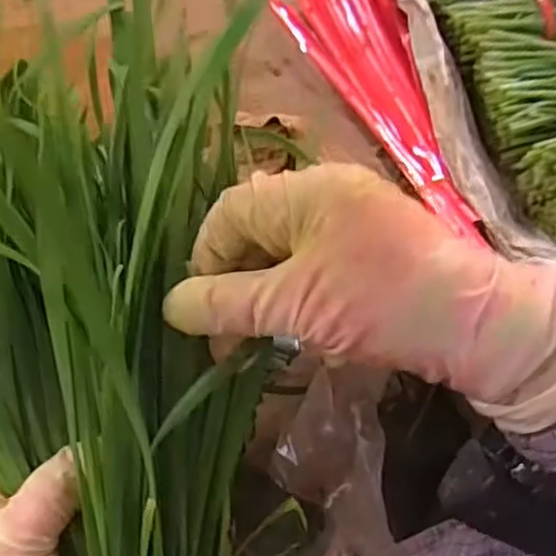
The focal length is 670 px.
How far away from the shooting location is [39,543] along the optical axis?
26.1cm

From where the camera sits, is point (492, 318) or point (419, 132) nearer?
point (492, 318)

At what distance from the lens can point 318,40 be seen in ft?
2.271

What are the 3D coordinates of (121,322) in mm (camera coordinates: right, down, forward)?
(-59, 18, 256)

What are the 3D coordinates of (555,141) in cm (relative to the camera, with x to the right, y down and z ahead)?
(23.1, -11.1, 57.4)

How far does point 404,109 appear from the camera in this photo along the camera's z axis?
63.8 centimetres

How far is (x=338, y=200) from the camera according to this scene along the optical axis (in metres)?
0.235

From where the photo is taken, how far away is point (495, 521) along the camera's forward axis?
0.277 meters

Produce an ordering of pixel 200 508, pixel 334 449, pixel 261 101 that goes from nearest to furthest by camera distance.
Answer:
pixel 200 508, pixel 334 449, pixel 261 101

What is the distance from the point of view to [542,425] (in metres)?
0.233

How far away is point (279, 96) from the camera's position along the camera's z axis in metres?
0.674

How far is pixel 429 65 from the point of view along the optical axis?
644 millimetres

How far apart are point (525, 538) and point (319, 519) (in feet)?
1.642

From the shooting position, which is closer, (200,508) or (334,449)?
(200,508)

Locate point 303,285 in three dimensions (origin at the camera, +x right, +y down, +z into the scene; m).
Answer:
(0.009, 0.003, 0.236)

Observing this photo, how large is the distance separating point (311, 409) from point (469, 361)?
1.262 ft

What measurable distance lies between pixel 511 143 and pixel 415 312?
470 mm

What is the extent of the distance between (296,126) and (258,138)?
34 mm

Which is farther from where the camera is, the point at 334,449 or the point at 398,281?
the point at 334,449

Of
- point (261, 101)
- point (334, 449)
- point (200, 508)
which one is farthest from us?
point (261, 101)

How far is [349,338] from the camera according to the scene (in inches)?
9.21

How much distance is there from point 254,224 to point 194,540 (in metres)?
0.133

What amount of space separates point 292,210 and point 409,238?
42 millimetres
